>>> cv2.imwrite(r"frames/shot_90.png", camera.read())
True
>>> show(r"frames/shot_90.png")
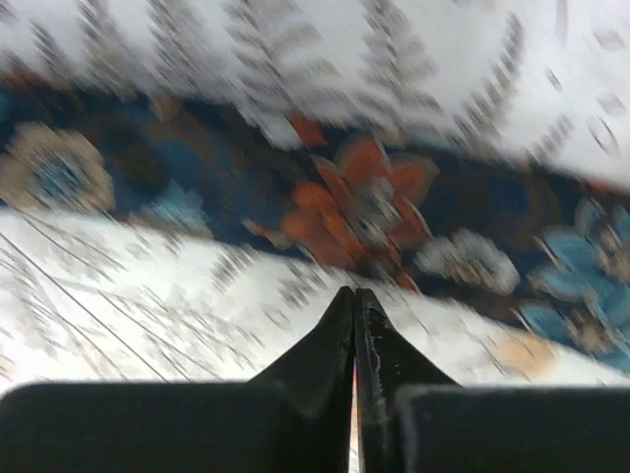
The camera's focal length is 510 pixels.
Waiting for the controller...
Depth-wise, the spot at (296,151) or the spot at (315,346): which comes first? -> spot at (315,346)
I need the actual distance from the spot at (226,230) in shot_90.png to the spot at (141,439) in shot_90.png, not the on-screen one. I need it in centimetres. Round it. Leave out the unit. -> 12
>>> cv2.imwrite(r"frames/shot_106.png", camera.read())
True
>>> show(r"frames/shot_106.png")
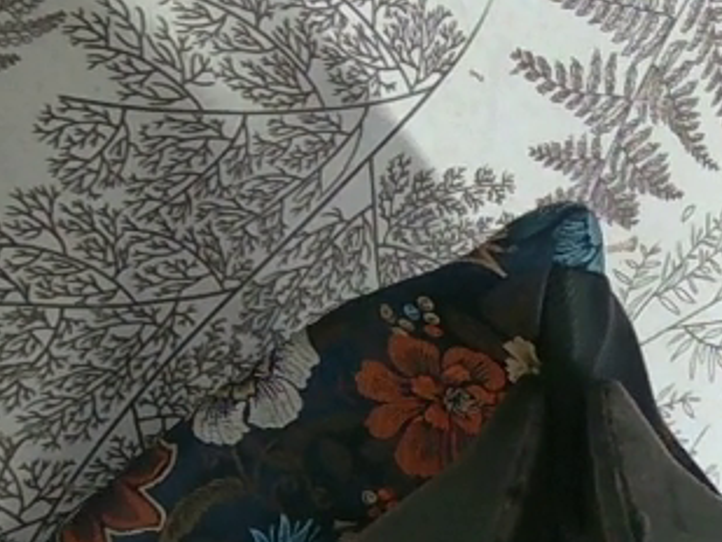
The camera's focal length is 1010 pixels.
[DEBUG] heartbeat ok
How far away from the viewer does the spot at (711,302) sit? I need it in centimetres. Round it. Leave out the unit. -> 25
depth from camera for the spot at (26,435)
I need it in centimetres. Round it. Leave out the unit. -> 18
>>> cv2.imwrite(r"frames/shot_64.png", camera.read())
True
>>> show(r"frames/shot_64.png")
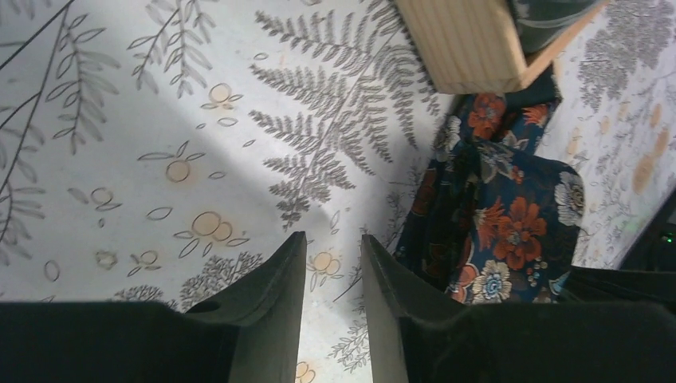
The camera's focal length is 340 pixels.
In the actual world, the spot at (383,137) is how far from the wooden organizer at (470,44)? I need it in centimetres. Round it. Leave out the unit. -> 6
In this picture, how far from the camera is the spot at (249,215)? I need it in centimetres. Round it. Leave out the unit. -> 15
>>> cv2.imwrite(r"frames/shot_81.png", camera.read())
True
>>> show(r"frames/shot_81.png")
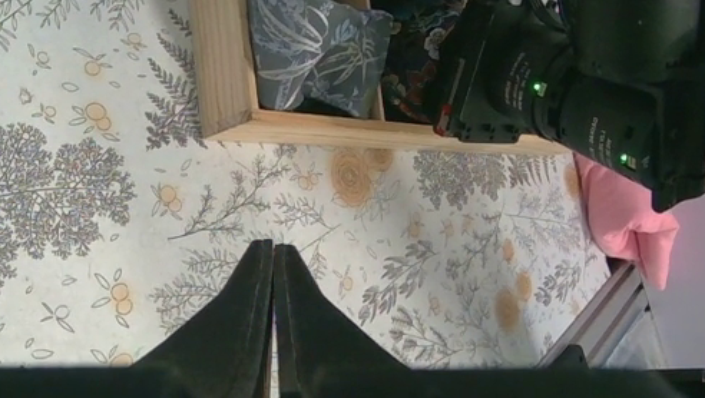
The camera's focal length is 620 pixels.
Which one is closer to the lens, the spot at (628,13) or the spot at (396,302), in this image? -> spot at (628,13)
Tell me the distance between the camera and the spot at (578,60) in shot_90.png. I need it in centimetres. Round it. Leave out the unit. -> 12
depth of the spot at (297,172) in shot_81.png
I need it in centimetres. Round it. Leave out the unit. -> 41
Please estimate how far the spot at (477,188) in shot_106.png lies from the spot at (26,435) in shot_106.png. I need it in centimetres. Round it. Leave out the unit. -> 9
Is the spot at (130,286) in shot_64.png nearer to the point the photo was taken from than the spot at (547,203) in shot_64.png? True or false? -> true
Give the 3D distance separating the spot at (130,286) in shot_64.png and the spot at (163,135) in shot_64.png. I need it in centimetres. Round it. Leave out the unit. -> 6
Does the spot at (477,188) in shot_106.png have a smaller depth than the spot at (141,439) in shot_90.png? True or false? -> false
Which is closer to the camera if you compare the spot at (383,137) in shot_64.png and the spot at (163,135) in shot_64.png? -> spot at (163,135) in shot_64.png
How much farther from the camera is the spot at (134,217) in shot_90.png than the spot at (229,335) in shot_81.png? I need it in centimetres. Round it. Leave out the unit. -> 6
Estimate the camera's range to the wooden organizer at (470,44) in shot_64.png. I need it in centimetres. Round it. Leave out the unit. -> 14
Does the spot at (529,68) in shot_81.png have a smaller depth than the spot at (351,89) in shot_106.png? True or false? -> false
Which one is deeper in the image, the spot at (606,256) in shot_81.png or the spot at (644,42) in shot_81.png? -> spot at (606,256) in shot_81.png
